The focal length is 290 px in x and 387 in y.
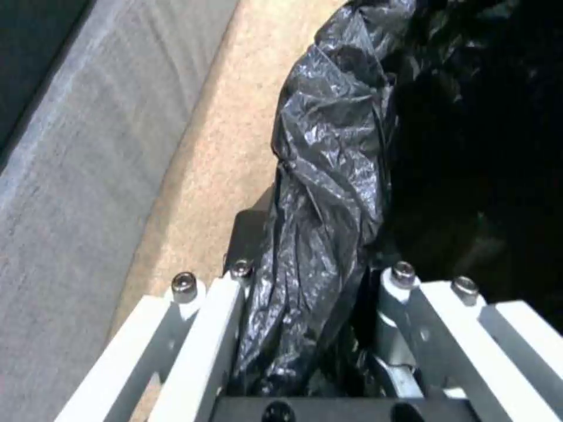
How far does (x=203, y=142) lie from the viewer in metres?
0.427

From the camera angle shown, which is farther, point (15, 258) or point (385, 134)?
point (15, 258)

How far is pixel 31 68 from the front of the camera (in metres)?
0.248

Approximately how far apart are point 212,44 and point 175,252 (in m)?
0.265

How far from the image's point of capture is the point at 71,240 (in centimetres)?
29.5

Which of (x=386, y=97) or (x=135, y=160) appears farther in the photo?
(x=135, y=160)

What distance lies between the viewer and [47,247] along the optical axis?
27.2 centimetres

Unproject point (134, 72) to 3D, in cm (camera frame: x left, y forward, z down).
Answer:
(17.4, 34.1, -12.3)

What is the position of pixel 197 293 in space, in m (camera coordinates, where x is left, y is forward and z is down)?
(0.027, 0.094, 0.020)

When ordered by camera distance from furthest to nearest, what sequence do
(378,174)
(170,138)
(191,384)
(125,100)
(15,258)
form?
(170,138) → (125,100) → (15,258) → (378,174) → (191,384)

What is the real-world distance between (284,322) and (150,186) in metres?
0.362

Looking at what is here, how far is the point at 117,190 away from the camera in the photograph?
345 millimetres

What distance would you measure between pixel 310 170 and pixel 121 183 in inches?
12.57

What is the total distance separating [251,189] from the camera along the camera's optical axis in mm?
389

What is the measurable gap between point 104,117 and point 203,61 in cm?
19.0

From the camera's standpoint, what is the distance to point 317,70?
0.400 ft

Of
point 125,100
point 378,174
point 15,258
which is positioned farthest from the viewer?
point 125,100

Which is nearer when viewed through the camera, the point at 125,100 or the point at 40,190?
the point at 40,190

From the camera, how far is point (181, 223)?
1.272 feet

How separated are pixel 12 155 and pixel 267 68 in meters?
0.326

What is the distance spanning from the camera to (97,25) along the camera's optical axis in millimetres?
291

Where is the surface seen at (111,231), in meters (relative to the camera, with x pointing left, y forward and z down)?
(0.203, 0.344, 0.019)

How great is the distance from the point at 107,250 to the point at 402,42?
1.147 feet
